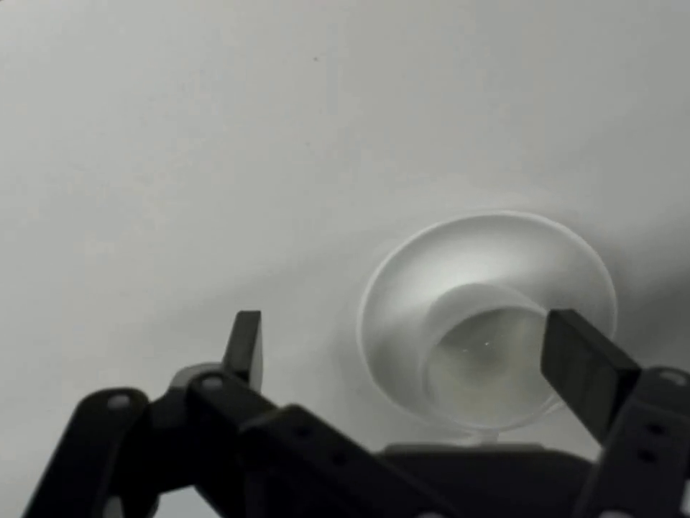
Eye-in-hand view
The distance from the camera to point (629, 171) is 248 mm.
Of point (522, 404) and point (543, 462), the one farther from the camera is point (522, 404).
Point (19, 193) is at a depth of 256 mm.
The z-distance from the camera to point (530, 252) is 257 mm.
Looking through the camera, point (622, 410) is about 101 mm away.
